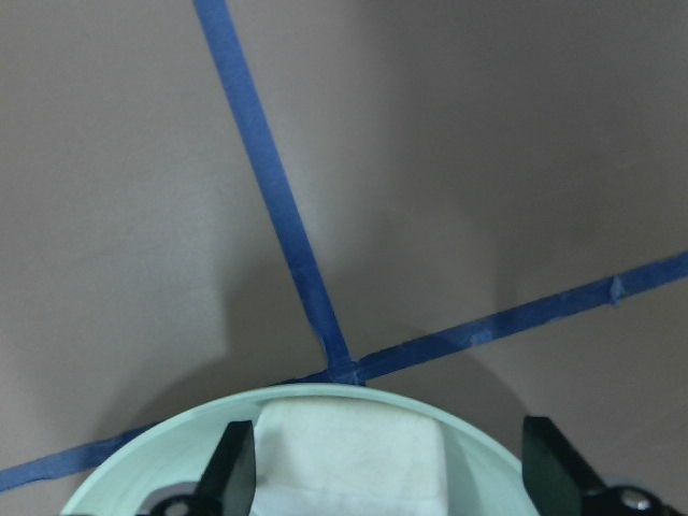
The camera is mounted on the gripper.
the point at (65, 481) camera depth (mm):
191
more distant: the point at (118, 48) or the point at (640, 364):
point at (640, 364)
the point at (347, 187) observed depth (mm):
173
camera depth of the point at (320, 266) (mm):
178
